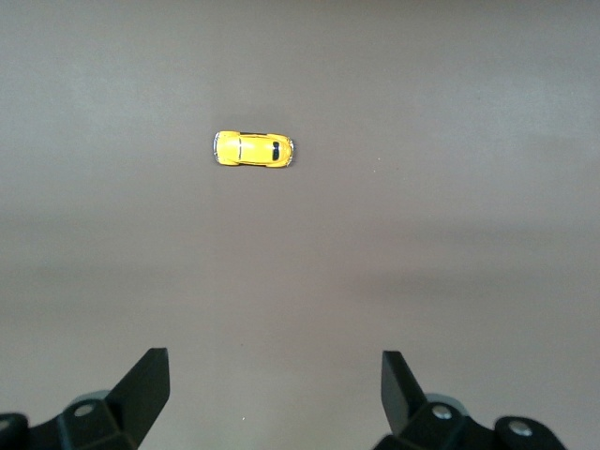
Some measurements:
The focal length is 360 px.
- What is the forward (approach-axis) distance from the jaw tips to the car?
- Approximately 35.3 cm.
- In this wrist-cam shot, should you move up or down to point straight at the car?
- Camera frame says up.
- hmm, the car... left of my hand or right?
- I'd say left.
